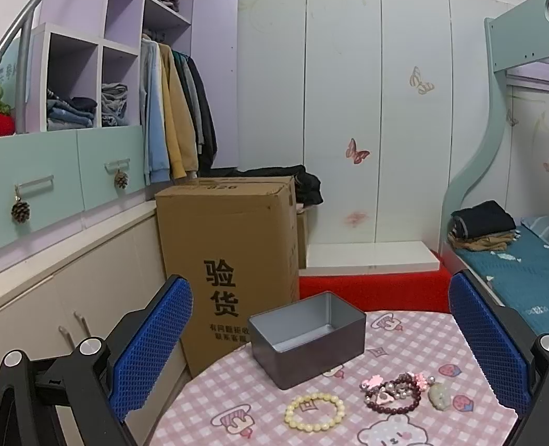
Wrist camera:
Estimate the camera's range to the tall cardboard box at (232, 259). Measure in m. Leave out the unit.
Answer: 1.06
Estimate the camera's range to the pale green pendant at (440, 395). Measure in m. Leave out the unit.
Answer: 0.32
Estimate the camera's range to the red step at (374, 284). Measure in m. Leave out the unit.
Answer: 1.39
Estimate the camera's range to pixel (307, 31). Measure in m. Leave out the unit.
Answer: 1.44
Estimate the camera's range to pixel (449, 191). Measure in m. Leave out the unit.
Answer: 1.55
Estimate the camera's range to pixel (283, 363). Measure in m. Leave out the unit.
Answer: 0.37
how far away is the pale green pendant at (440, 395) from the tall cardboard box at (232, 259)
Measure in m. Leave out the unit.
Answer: 0.81
